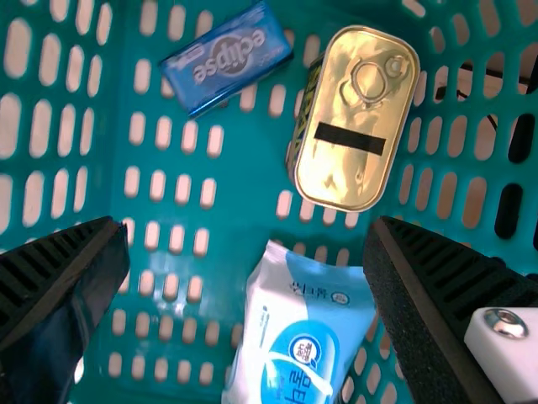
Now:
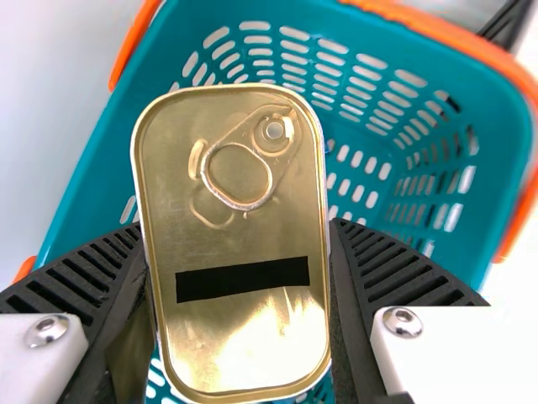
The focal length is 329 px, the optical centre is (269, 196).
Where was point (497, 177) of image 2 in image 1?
out of view
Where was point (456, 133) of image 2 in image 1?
out of view
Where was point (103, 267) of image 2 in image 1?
on the gripper
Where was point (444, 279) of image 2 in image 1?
on the gripper
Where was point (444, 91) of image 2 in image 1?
out of view
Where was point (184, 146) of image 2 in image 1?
moved
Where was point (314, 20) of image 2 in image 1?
out of view
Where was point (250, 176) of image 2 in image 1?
moved
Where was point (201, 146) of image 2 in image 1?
moved
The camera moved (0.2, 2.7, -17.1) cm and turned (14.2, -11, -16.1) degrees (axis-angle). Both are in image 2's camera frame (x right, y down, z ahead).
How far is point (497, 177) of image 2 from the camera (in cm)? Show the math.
In image 1: out of view, so can't triangulate
Depth by eye: about 20.3 cm
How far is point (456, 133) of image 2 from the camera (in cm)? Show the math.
In image 1: out of view, so can't triangulate
Depth by eye: about 26.3 cm
